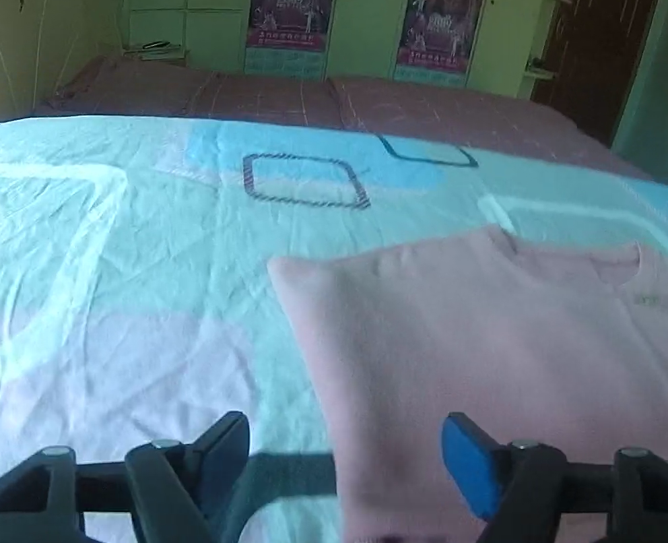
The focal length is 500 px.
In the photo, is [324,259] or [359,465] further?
[324,259]

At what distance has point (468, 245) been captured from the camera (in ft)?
1.25

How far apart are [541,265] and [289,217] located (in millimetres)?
204

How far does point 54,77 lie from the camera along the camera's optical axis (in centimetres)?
129.2

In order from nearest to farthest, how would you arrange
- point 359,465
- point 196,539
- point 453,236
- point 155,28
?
point 196,539 < point 359,465 < point 453,236 < point 155,28

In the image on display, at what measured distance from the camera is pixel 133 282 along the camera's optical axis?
0.29 metres

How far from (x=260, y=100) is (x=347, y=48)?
3.118 ft

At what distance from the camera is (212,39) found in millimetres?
2202

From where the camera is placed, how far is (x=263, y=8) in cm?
215.0

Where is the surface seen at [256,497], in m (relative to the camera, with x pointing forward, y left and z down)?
(0.187, 0.032, 0.091)

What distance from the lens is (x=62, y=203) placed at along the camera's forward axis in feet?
1.12

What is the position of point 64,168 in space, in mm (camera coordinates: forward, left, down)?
(392, 237, -94)

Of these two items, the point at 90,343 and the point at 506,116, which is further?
the point at 506,116

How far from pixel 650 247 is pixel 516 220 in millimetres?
159

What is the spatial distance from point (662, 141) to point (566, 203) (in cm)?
326.4

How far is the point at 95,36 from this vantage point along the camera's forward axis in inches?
63.90

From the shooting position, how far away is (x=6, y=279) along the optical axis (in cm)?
26.3

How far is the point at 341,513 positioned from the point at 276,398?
0.07m

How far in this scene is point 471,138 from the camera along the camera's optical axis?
1.36 m

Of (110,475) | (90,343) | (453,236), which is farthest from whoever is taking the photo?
(453,236)

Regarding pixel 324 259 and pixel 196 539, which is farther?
pixel 324 259

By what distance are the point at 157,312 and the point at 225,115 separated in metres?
1.27

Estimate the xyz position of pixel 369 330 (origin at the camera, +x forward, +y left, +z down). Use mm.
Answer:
(267, -19, 31)
